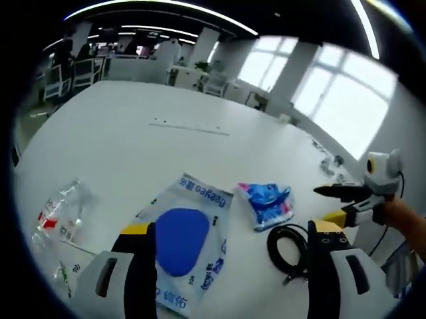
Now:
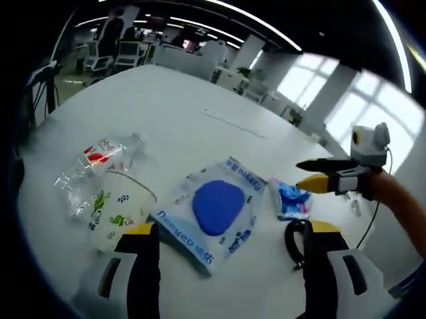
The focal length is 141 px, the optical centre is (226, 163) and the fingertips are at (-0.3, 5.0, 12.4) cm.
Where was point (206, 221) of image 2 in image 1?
[169, 263]
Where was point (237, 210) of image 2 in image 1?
[203, 238]
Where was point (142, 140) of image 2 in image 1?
[82, 185]
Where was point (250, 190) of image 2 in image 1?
[214, 209]
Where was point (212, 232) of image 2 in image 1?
[178, 273]
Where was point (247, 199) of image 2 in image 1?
[213, 221]
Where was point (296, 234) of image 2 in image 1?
[281, 242]
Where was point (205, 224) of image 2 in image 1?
[169, 267]
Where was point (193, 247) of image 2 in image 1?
[161, 296]
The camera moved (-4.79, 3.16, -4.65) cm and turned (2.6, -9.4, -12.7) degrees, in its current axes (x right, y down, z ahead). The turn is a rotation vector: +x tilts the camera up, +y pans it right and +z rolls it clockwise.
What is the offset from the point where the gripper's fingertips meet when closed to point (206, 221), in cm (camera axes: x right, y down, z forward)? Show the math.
In image 1: (169, 263)
Lens distortion: too large to triangulate
Estimated depth ≈ 18.4 cm
Right of the camera ≈ -2.9 cm
Down from the camera ≈ 8.2 cm
Offset = (right, down, depth) - fingertips = (-2.9, 8.2, 18.4) - (-0.3, 5.0, 12.4) = (-2.6, 3.2, 6.0) cm
Between the fingers? no
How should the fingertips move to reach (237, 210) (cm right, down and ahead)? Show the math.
In image 1: (203, 238)
Lens distortion: too large to triangulate
Estimated depth ≈ 22.7 cm
Right of the camera ≈ 1.9 cm
Down from the camera ≈ 7.9 cm
Offset = (right, down, depth) - fingertips = (1.9, 7.9, 22.7) - (-0.3, 5.0, 12.4) = (2.2, 2.9, 10.3) cm
Between the fingers? no
